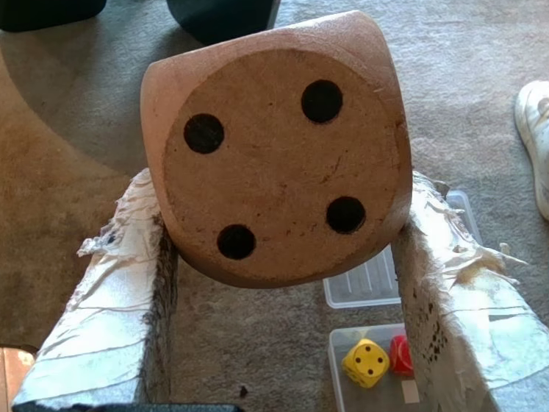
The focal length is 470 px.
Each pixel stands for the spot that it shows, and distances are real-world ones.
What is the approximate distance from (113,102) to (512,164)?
760mm

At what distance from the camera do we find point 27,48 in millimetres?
953

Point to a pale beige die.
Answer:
(278, 146)

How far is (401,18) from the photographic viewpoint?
1.050 meters

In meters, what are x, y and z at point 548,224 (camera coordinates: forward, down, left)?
(0.847, 0.032, -0.472)

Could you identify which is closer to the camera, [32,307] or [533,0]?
[32,307]

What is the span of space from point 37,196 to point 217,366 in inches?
17.00

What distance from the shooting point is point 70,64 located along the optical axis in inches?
37.06

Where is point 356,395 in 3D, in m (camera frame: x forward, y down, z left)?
(0.702, 0.278, -0.119)

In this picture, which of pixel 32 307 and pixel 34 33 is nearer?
pixel 32 307

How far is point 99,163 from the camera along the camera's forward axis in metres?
0.843

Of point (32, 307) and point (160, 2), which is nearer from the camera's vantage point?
point (32, 307)

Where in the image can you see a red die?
(400, 354)

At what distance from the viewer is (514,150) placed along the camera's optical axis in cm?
91.2

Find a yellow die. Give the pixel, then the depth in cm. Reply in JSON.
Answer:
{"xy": [366, 363], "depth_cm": 68.2}

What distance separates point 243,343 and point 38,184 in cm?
45.9

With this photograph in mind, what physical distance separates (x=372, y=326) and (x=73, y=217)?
1.732 ft

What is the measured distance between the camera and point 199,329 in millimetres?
727

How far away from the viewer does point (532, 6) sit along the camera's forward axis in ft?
3.595

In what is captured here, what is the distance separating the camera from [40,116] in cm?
88.1
